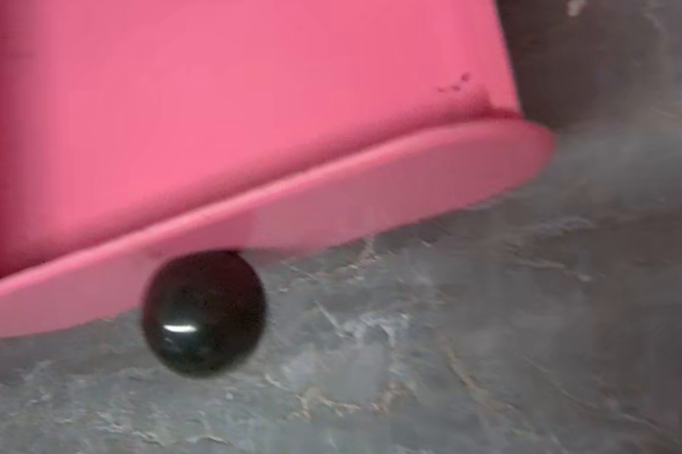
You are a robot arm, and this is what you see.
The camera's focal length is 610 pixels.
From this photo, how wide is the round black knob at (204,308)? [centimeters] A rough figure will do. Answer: 3
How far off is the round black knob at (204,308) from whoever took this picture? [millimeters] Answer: 141
